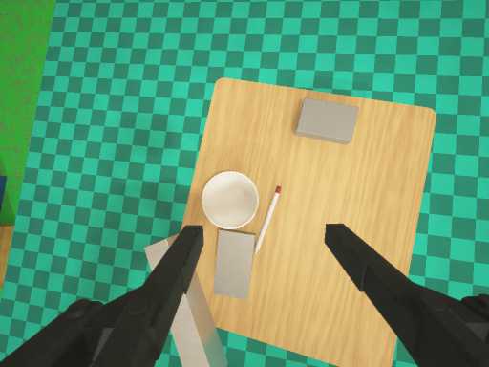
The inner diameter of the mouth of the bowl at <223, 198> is 86 mm.
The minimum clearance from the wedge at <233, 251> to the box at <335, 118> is 179 mm.
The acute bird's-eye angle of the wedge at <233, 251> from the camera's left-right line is 83°.
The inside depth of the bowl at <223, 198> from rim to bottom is 26 mm.
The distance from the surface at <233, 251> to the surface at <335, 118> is 266 mm.
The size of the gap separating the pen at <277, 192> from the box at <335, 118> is 91 mm.
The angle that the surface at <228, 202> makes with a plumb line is 90°.
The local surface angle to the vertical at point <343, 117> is 90°.
